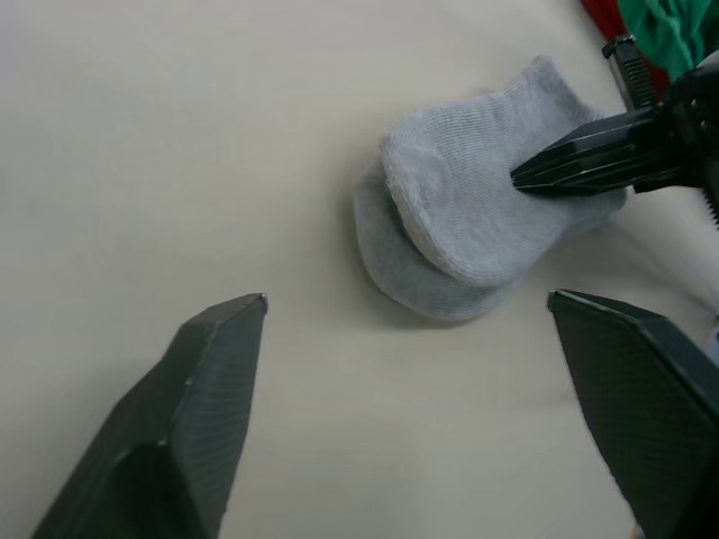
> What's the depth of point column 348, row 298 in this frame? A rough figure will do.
Point column 348, row 298 lies at roughly 14 cm from the camera.
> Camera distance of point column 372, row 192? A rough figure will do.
Measured from the camera, point column 372, row 192 is 15 cm away.
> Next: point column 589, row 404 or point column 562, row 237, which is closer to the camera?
Of point column 589, row 404 and point column 562, row 237, the camera is closer to point column 589, row 404.
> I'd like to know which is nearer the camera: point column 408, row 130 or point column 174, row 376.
Of point column 408, row 130 and point column 174, row 376, the shallower in depth is point column 174, row 376.
